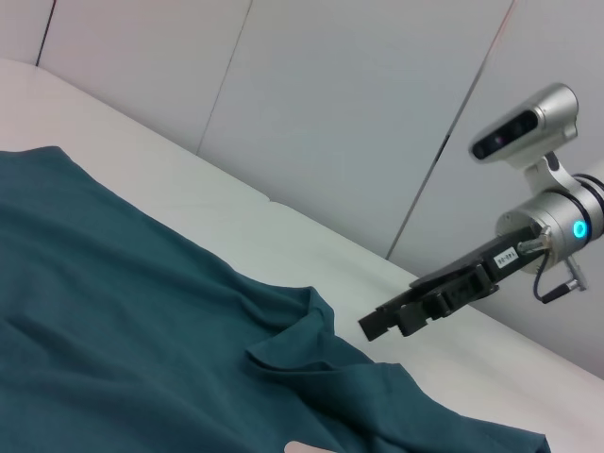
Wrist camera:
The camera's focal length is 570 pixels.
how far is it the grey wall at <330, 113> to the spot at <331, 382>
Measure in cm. It comes to 58 centimeters.
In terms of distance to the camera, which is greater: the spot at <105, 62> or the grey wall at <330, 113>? I think the spot at <105, 62>.
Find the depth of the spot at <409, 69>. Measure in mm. Approximately 841 millimeters.
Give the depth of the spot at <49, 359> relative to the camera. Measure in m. It's roughly 0.33 meters from the lens.
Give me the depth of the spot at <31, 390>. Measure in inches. It's about 12 inches away.
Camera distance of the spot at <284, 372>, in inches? The depth is 16 inches.
